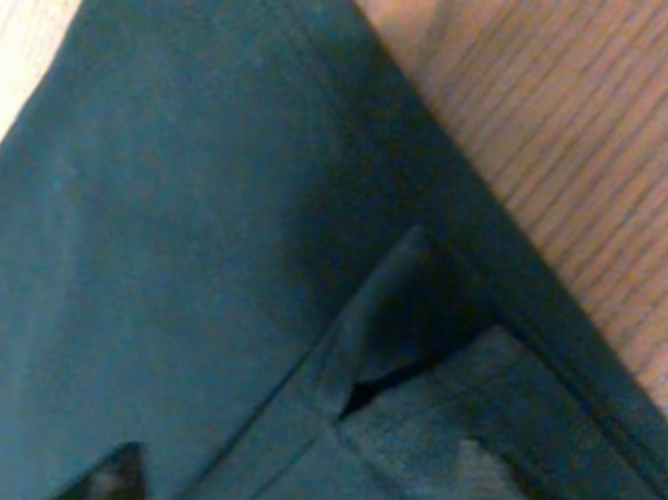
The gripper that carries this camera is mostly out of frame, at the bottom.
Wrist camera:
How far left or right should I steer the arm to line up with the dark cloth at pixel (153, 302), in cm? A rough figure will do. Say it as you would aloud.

left five centimetres

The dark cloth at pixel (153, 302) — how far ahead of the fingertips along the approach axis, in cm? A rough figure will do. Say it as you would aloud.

ten centimetres

